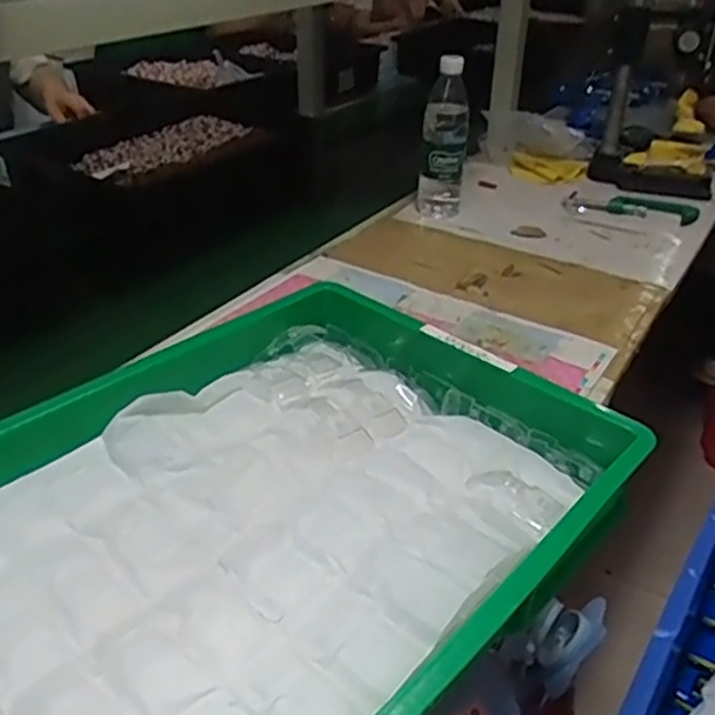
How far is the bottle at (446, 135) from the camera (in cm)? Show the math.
Edge pixels: (452, 54), (437, 218)
Physical size ≈ 24.2 cm
Apparent size = sqrt((452 - 437)^2 + (218 - 54)^2) = 165 px
Focal length ≈ 740 px
Distance = focal length * physical size / apparent size = 740 * 24.2 / 165 = 108.5 cm
